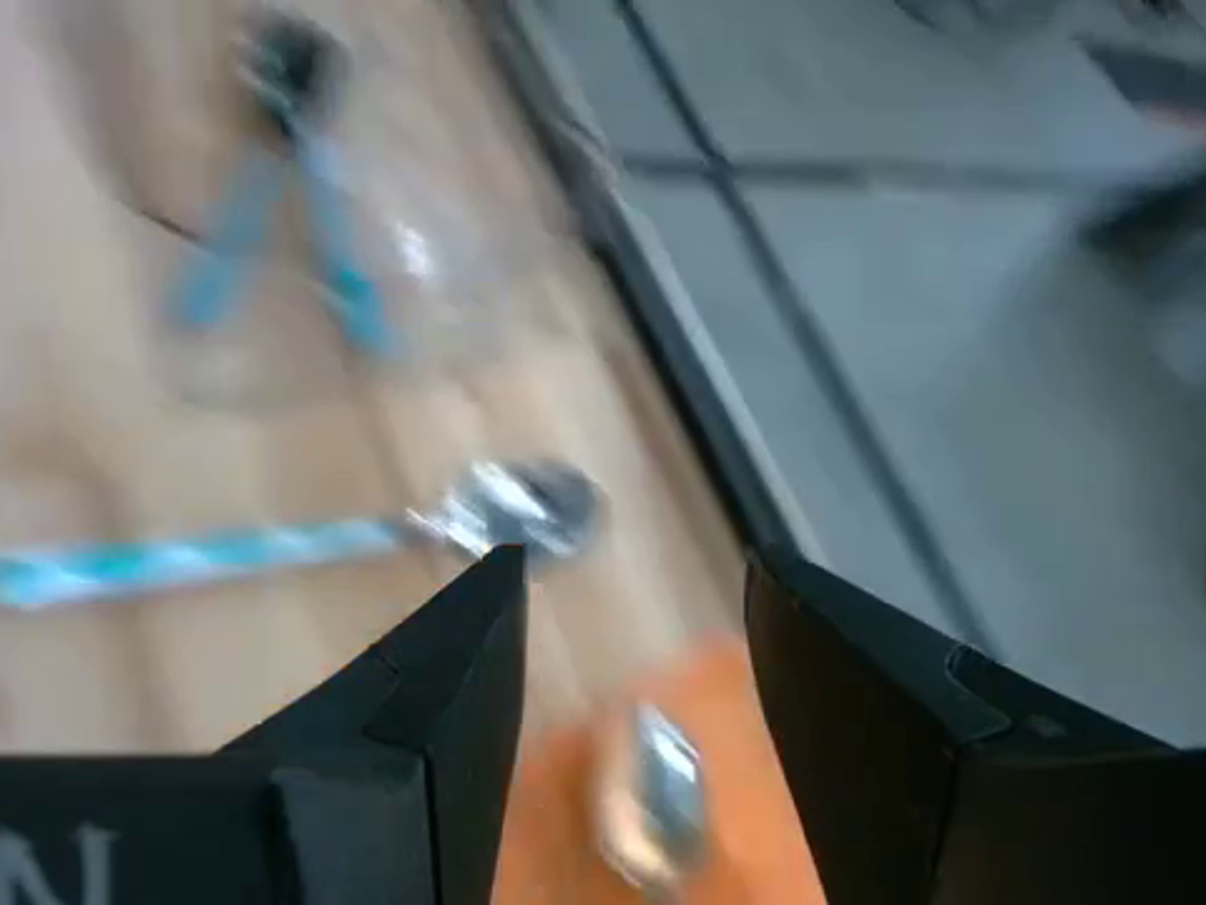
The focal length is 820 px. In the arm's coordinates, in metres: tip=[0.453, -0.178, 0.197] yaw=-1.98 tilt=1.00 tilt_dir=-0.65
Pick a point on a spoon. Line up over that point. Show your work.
Spoon: pixel (657, 780)
Going straight down, the gripper lands at: (401, 823)
Gap right in the image ≈ 0.080 m
Gap up in the image ≈ 0.014 m
Image right, in the arm's axes = (cos(yaw), sin(yaw)) = (cos(-1.98), sin(-1.98)) = (-0.398, -0.917)
Image up, in the arm's axes = (-sin(yaw), cos(yaw)) = (0.917, -0.398)
Move = gap right × image right + gap up × image up = 0.080 × (-0.398, -0.917) + 0.014 × (0.917, -0.398) = (-0.019, -0.079) m
Goal = tip + move = (0.453, -0.178) + (-0.019, -0.079) = (0.434, -0.257) m
Length of the move = √((-0.019)² + (-0.079)²) = 0.081 m
Lined up to begin with (within 0.02 m)? 0.081 ≥ 0.02, so no
